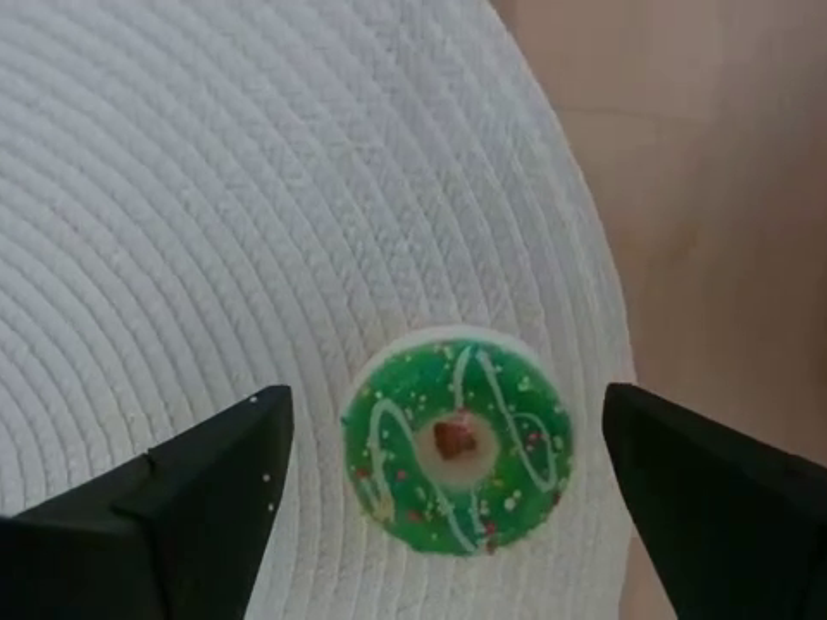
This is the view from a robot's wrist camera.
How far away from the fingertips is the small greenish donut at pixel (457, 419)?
0.2 centimetres from the fingertips.
